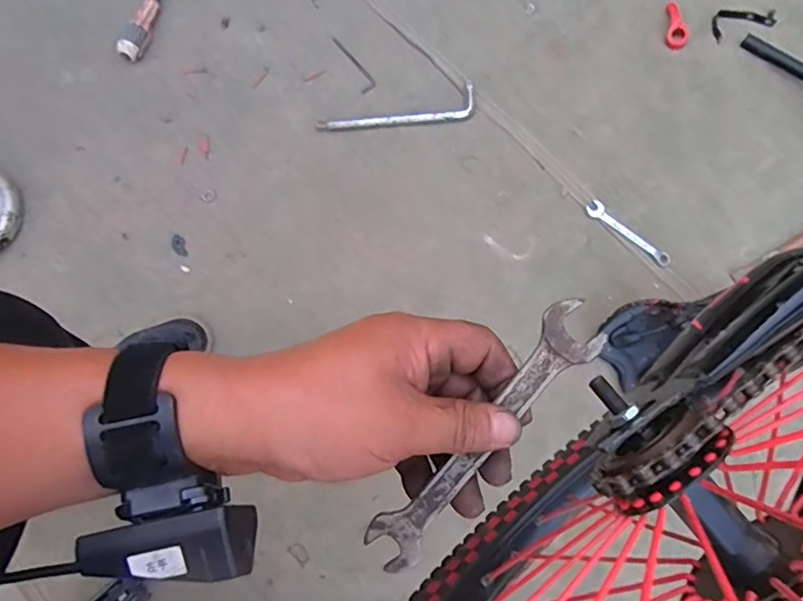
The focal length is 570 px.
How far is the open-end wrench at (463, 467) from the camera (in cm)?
27.4
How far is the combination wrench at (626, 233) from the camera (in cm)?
85.3
